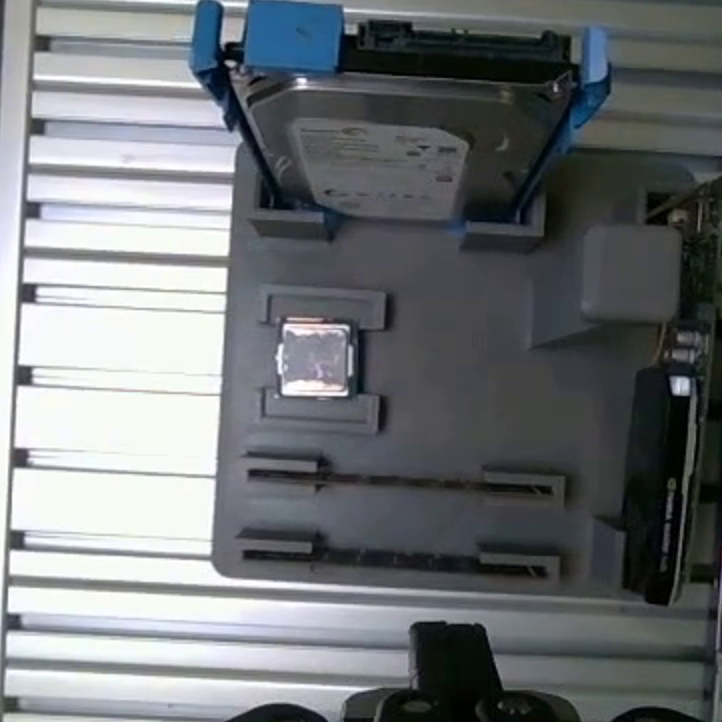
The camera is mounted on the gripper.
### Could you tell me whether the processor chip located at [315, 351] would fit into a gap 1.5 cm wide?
No

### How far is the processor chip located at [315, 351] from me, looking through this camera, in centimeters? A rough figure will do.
Close to 36 cm.

